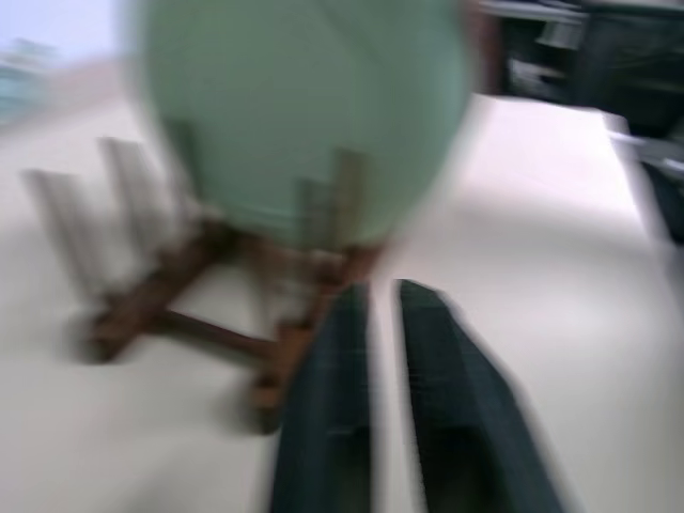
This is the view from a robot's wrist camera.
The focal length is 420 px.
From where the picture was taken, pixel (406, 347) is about 7.6cm away.
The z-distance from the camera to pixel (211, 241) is 27.3cm.
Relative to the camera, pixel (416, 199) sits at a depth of 22.5cm.
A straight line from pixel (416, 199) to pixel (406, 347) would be 15.9cm long.
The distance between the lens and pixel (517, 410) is 6.4cm.
